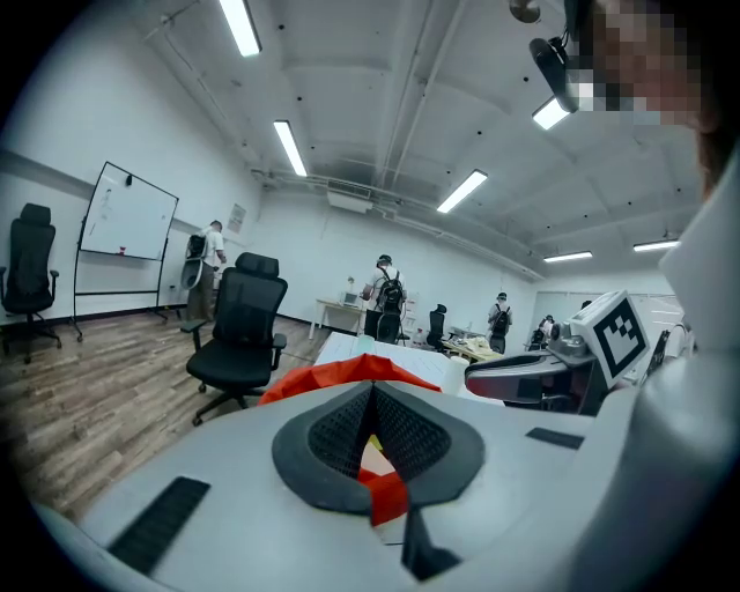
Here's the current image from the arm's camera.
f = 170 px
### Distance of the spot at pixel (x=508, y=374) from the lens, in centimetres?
about 13.0 cm

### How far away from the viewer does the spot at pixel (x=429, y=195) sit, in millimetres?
about 3646 mm

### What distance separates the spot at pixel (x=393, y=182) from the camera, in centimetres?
about 324.6 cm

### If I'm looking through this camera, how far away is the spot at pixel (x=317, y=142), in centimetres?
about 248.1 cm

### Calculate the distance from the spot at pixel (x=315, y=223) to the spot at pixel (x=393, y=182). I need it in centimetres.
about 201.1 cm

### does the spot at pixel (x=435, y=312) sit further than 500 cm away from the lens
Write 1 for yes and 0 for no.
0

